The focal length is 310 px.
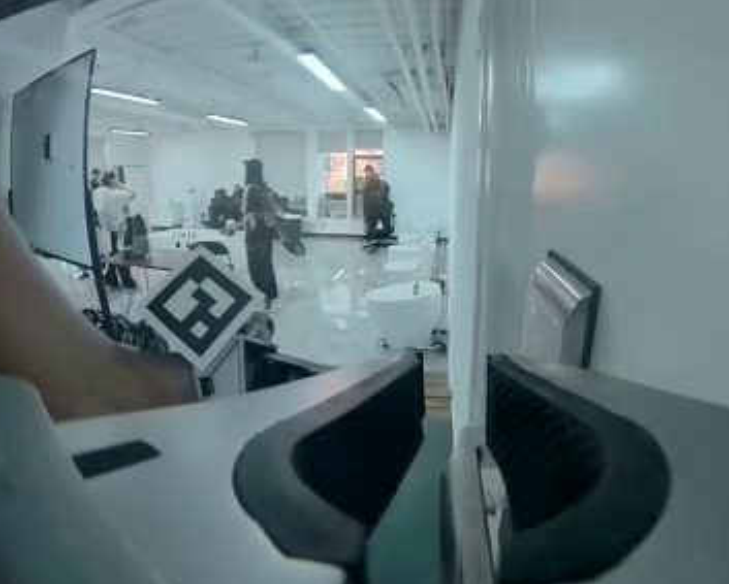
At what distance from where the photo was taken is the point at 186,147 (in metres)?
4.536

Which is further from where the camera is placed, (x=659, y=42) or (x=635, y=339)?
(x=635, y=339)

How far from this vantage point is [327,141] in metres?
4.343

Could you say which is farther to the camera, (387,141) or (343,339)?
(387,141)

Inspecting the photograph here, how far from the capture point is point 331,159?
14.560 ft

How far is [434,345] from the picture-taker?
9.248 ft

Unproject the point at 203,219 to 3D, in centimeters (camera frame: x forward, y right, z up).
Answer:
(494.6, -262.4, 102.8)

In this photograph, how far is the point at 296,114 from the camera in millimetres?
4232

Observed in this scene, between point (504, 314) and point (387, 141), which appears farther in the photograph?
point (387, 141)

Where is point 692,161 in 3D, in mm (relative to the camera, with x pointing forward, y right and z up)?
(50, 89, 30)

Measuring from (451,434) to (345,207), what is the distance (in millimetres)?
3741

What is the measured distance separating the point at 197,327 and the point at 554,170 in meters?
0.251

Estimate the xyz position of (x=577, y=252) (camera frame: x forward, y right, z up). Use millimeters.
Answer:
(139, 111, 16)

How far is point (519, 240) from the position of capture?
9.73 inches

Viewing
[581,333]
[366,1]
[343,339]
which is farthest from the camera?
[343,339]

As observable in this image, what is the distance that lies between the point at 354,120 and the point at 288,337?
3139mm

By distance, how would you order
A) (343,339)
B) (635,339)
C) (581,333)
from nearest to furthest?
1. (635,339)
2. (581,333)
3. (343,339)

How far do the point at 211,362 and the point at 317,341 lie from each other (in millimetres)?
2867

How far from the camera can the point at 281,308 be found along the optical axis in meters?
3.670

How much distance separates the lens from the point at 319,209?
473.3cm

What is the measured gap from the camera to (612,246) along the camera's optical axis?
10.3 cm

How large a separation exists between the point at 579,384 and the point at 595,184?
96mm

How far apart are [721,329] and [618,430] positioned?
0.127ft
